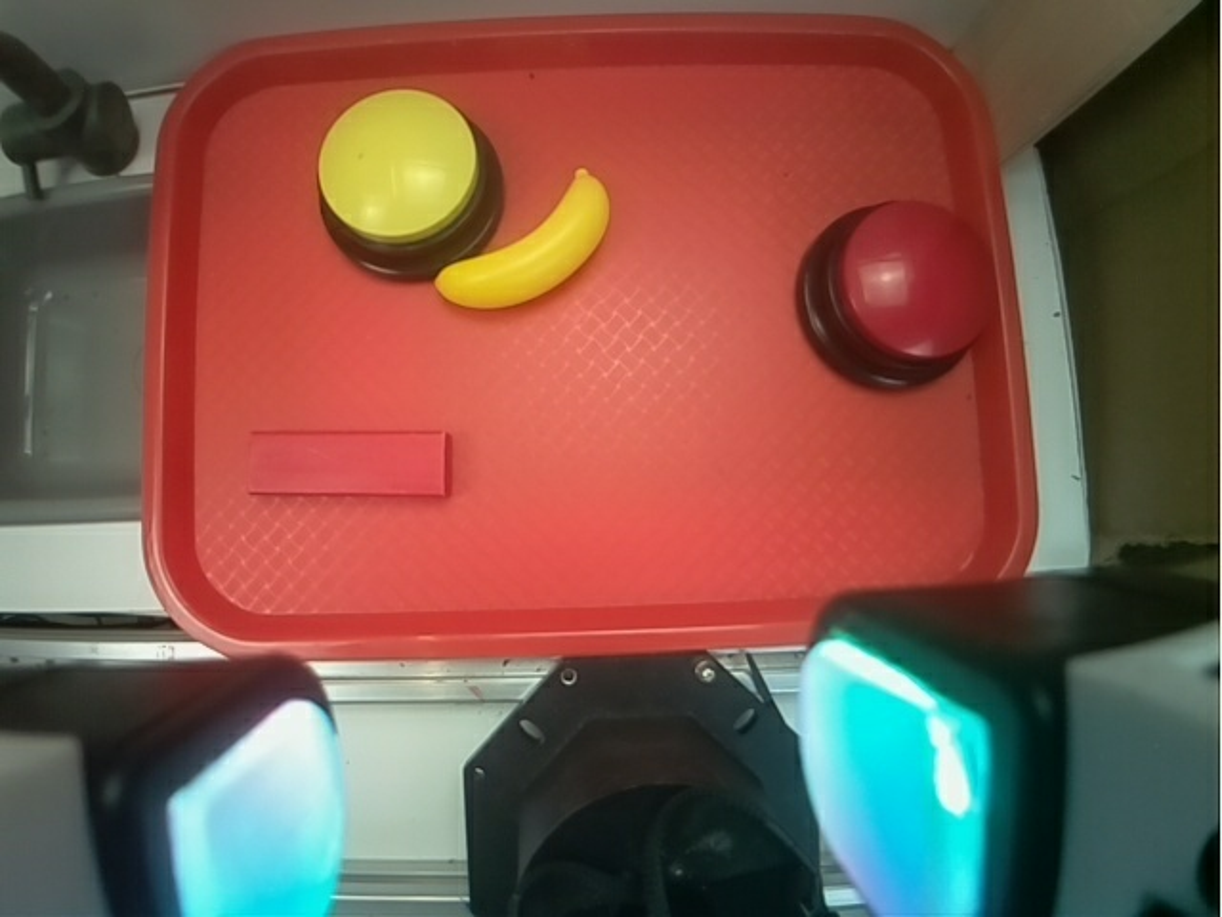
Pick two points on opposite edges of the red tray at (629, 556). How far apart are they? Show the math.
Real span ≈ 41.0 cm
Opposite edges: (148, 353), (1018, 317)
Span in pixels = sqrt((1018 - 148)^2 + (353 - 317)^2) = 871 px
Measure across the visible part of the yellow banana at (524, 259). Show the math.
Real span ≈ 8.5 cm
Opposite edges: (461, 306), (607, 199)
Span in pixels = sqrt((607 - 461)^2 + (306 - 199)^2) = 181 px
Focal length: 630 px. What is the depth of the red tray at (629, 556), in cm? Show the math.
Depth = focal length * real span / span in pixels = 630 * 41.0 / 871 = 29.7 cm
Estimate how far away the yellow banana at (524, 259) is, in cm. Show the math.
Depth = focal length * real span / span in pixels = 630 * 8.5 / 181 = 29.6 cm
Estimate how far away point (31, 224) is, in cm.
30.4
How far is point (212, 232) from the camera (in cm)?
29.8
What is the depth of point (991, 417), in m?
0.293
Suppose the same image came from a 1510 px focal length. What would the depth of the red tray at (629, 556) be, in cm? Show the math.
Depth = focal length * real span / span in pixels = 1510 * 41.0 / 871 = 71.1 cm
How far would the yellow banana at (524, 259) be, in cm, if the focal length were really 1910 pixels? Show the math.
Depth = focal length * real span / span in pixels = 1910 * 8.5 / 181 = 89.7 cm
